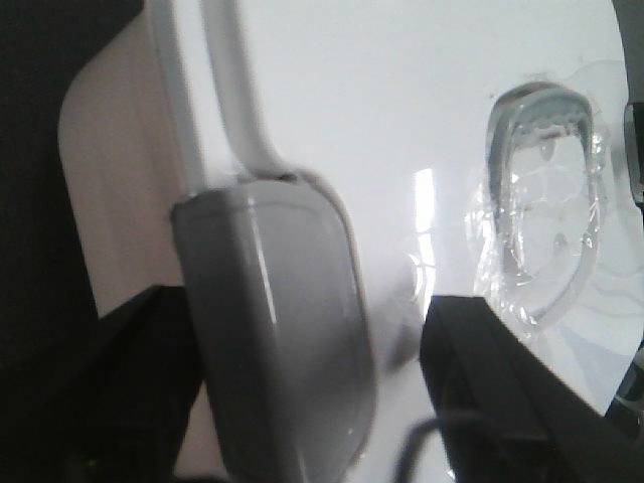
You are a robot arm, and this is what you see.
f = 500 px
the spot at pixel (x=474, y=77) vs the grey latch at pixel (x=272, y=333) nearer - the grey latch at pixel (x=272, y=333)
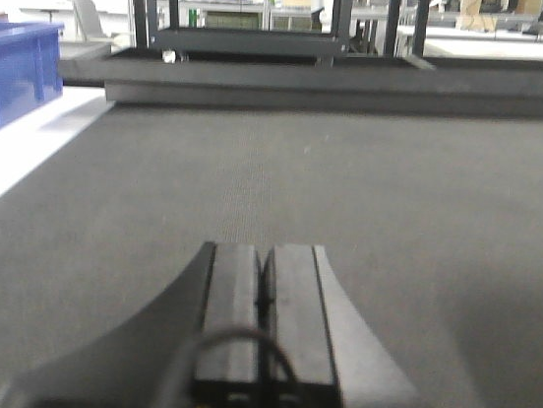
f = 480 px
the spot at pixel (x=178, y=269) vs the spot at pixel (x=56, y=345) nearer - the spot at pixel (x=56, y=345)
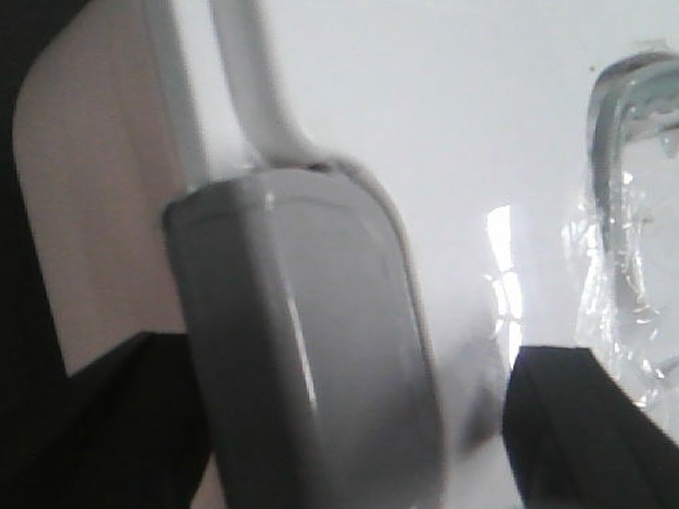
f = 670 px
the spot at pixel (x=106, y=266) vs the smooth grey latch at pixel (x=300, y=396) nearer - the smooth grey latch at pixel (x=300, y=396)
